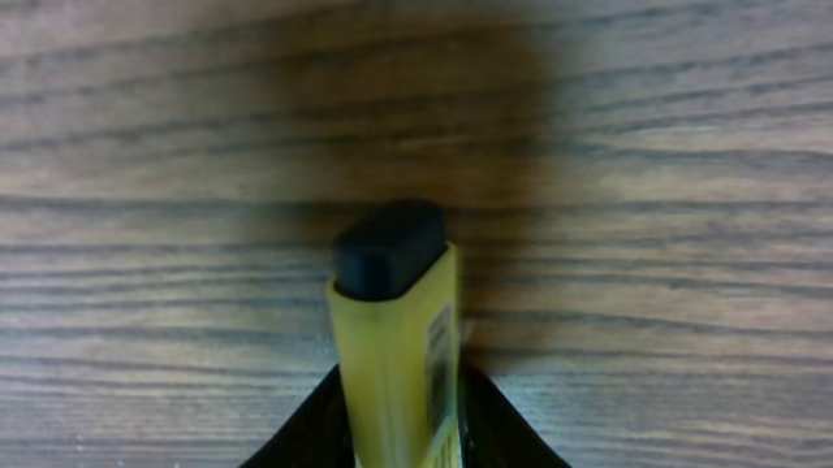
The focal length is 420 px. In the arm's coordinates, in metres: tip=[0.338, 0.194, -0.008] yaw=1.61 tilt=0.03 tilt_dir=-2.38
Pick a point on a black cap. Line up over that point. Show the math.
Black cap: pixel (388, 248)
Spot straight below the gripper: (412, 387)
Error right in the image ≈ -0.003 m
Error up in the image ≈ 0.041 m
Image right, in the arm's axes = (cos(yaw), sin(yaw)) = (cos(1.61), sin(1.61)) = (-0.039, 0.999)
Image up, in the arm's axes = (-sin(yaw), cos(yaw)) = (-0.999, -0.039)
Move = error right · image right + error up · image up = -0.003 · (-0.039, 0.999) + 0.041 · (-0.999, -0.039) = (-0.041, -0.005) m
New position = tip + move = (0.338, 0.194) + (-0.041, -0.005) = (0.297, 0.189) m
Length of the move = √((-0.041)² + (-0.005)²) = 0.041 m
Lined up already (within 0.02 m)? 0.041 ≥ 0.02, so no
